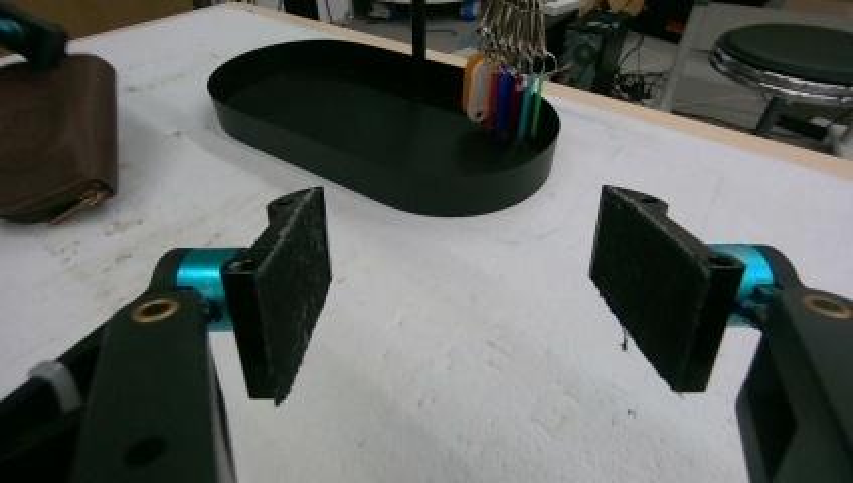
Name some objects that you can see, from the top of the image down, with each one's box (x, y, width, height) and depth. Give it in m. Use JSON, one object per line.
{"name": "black round stool", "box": [710, 24, 143, 113], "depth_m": 0.762}
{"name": "black oval tray", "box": [207, 40, 352, 177], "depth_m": 0.350}
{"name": "brown leather pouch", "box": [0, 54, 117, 169], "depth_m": 0.271}
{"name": "colorful key tag", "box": [465, 58, 26, 65], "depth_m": 0.303}
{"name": "colorful key tag", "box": [495, 72, 20, 63], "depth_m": 0.297}
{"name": "colorful key tag", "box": [507, 76, 18, 59], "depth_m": 0.293}

